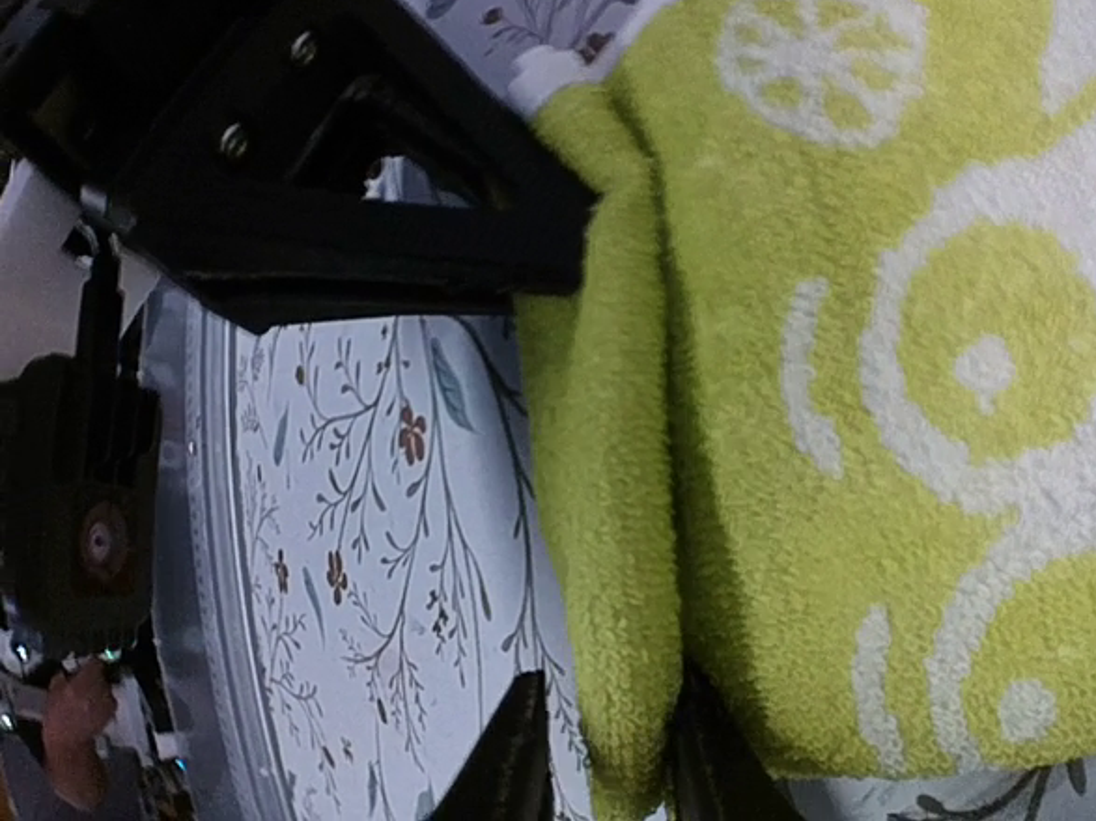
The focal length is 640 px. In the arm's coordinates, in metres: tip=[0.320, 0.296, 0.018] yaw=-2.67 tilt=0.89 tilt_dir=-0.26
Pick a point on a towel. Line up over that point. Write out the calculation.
Towel: pixel (861, 392)
Going straight down, the gripper lands at: (608, 695)
Error right in the picture ≈ 0.041 m
Error up in the picture ≈ 0.047 m
Picture right, in the arm's axes = (cos(yaw), sin(yaw)) = (cos(-2.67), sin(-2.67)) = (-0.891, -0.454)
Picture up, in the arm's axes = (-sin(yaw), cos(yaw)) = (0.454, -0.891)
Move = error right · picture right + error up · picture up = 0.041 · (-0.891, -0.454) + 0.047 · (0.454, -0.891) = (-0.015, -0.060) m
New position = tip + move = (0.320, 0.296) + (-0.015, -0.060) = (0.305, 0.236) m
Length of the move = √((-0.015)² + (-0.060)²) = 0.062 m
Lined up before the move (within 0.02 m)? 0.062 ≥ 0.02, so no
